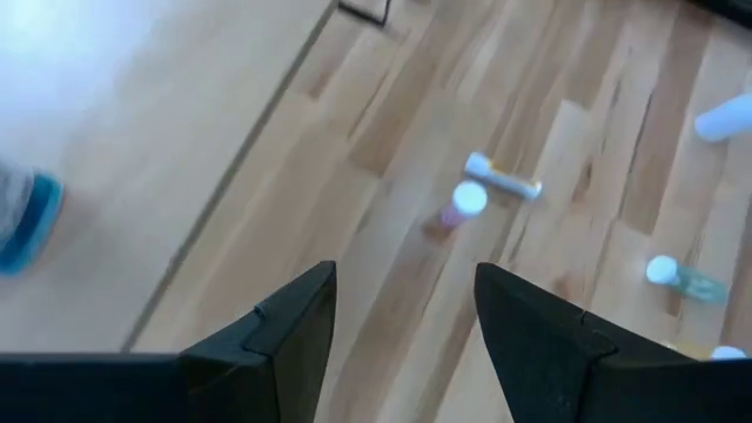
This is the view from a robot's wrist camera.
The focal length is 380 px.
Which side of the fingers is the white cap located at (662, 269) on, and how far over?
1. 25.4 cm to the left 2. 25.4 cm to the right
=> 2
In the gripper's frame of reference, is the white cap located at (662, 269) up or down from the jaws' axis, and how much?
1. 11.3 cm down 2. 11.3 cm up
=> 1
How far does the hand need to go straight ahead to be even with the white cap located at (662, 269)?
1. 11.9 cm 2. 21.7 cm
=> 2
